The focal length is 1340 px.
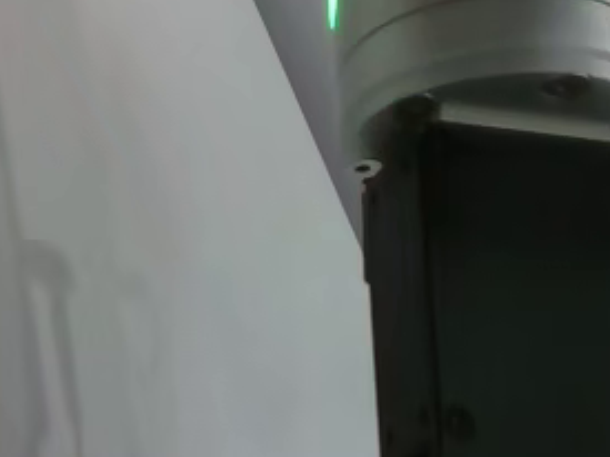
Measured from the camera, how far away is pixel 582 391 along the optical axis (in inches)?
6.90

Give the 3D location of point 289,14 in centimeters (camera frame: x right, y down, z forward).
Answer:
(-0.7, -9.5, 60.2)

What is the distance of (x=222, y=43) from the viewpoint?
0.50 meters

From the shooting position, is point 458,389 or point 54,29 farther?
point 54,29

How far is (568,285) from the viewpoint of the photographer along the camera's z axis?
0.597 ft

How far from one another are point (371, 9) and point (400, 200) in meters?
0.03

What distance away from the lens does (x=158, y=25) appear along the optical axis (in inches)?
16.09

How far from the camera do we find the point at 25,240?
0.25 meters

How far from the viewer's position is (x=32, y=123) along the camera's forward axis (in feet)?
0.90

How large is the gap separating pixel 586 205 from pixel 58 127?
13.7 centimetres

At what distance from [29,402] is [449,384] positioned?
0.280ft

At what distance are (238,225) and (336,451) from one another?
0.285 ft

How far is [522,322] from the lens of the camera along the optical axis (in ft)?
0.58

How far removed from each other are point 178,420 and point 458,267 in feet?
0.44

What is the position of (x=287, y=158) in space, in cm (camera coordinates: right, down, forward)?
(-0.7, -2.9, 55.1)

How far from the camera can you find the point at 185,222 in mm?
361

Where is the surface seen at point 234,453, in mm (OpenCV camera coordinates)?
(-18, 56, 331)

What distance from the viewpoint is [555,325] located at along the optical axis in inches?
7.05

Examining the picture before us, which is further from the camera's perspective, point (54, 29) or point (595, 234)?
point (54, 29)

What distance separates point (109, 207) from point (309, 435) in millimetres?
143
